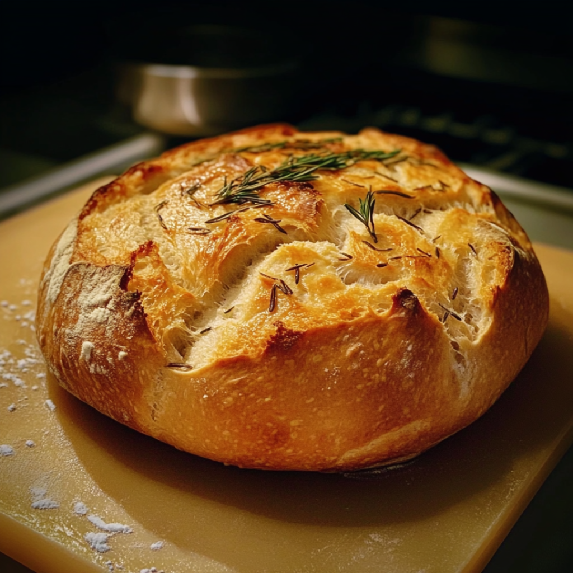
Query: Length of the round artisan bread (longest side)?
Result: 227 millimetres
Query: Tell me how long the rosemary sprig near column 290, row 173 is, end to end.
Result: 97 millimetres
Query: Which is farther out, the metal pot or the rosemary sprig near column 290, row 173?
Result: the metal pot
